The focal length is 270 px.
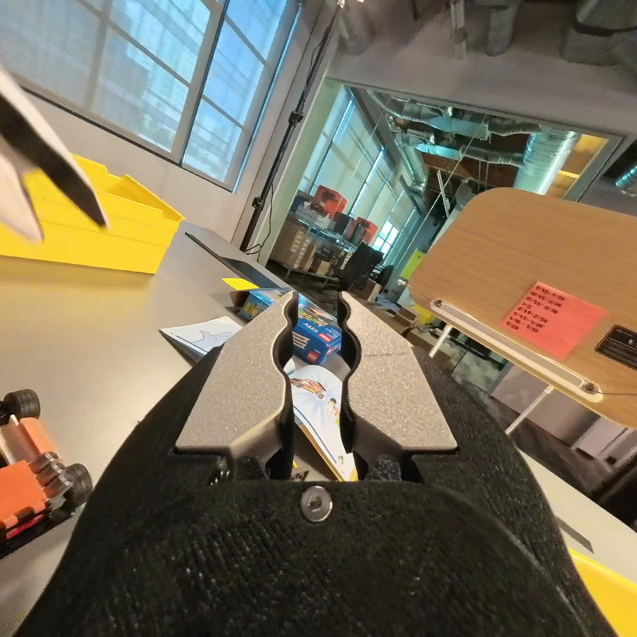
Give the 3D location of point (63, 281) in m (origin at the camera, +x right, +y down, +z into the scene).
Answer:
(-0.288, -0.042, 0.302)

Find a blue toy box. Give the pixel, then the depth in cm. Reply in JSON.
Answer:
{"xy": [310, 330], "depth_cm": 40.3}

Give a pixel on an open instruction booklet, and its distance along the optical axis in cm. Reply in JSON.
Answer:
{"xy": [203, 336], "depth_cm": 32.2}

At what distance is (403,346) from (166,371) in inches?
9.50

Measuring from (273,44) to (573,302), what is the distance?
156.94 inches

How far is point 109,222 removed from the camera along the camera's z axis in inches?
13.17

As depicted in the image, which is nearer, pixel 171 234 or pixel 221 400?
pixel 221 400

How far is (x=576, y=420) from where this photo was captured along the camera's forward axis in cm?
309.0

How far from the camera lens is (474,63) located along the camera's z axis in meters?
2.358

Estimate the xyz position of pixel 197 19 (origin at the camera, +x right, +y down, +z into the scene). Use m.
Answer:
(-1.057, -2.619, 2.343)

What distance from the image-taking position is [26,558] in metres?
0.118

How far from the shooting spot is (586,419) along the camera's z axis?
3.045 meters

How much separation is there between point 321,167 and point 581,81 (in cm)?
311.9

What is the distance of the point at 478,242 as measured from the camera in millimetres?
423

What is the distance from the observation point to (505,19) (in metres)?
1.991

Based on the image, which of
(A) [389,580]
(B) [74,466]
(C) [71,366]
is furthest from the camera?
(C) [71,366]

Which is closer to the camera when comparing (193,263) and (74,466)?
(74,466)

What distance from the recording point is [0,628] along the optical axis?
3.98 inches

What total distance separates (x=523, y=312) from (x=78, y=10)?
324.4 cm
